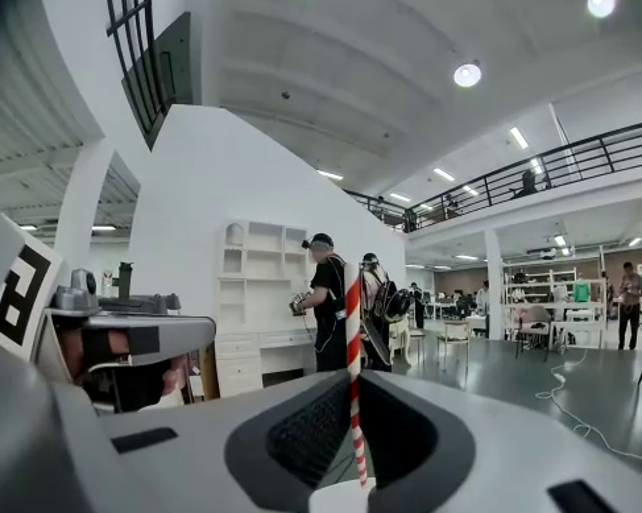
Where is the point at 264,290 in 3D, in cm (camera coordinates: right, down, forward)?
(-69.7, 40.8, 241.1)

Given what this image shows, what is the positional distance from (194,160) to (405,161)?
6.572 meters

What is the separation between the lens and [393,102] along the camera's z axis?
4.988 m

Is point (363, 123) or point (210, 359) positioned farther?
point (363, 123)

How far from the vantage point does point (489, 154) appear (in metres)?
5.163

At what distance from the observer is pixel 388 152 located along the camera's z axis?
7.187 m

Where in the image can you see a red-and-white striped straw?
(353,342)

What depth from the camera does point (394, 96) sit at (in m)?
4.801

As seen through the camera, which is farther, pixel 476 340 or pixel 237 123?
pixel 476 340

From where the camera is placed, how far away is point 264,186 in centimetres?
271.8

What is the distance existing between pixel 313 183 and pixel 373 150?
5.411m

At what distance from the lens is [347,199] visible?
325.8cm

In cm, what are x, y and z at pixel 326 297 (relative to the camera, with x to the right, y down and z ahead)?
(3.7, 31.5, 152.3)

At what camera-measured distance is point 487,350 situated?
2728mm

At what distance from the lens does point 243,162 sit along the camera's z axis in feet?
8.807

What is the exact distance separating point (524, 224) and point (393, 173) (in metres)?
5.153

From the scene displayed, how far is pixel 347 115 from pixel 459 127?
3434 millimetres

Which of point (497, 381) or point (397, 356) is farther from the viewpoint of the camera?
point (397, 356)
